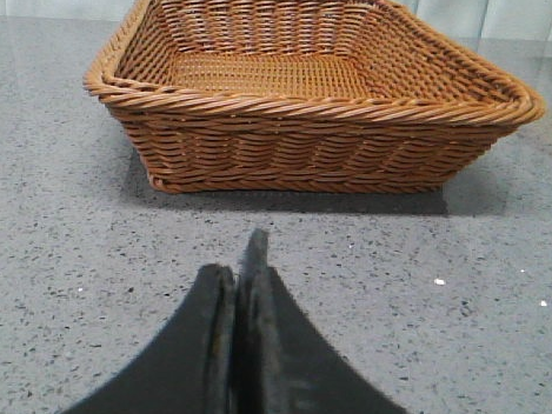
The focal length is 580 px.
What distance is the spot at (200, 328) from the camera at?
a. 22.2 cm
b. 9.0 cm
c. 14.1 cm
b.
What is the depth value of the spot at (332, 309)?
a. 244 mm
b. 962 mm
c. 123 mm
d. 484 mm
a.
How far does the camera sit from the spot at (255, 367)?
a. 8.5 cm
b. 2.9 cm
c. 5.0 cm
a.
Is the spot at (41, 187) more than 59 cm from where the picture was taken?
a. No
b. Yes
a.
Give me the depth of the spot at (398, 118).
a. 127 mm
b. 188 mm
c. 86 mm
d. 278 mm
d.
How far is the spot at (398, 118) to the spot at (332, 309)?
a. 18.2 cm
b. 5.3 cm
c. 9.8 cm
c.
